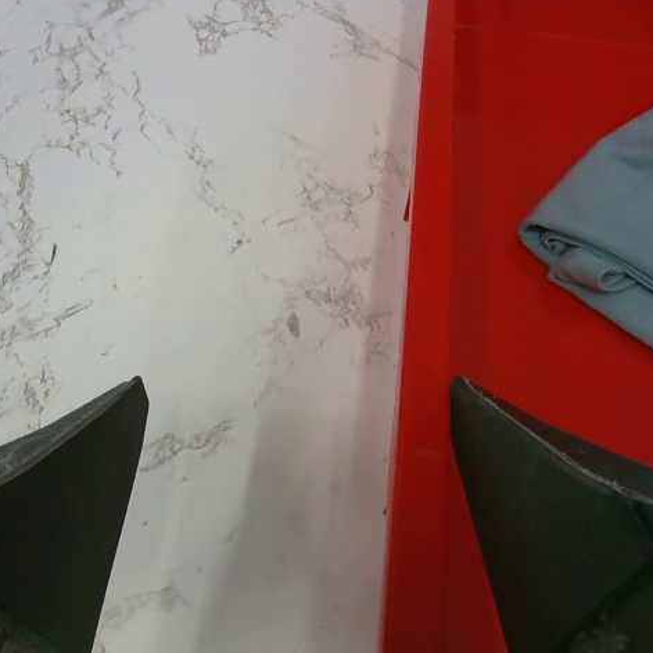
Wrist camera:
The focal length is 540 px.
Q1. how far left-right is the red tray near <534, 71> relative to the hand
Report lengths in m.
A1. right 0.156

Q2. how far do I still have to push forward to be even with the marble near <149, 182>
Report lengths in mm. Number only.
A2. 170

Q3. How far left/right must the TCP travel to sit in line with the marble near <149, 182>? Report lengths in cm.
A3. left 8.1

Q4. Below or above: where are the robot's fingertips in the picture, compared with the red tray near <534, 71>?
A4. below

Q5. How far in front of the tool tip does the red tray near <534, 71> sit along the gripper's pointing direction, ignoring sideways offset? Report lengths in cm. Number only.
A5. 27.2

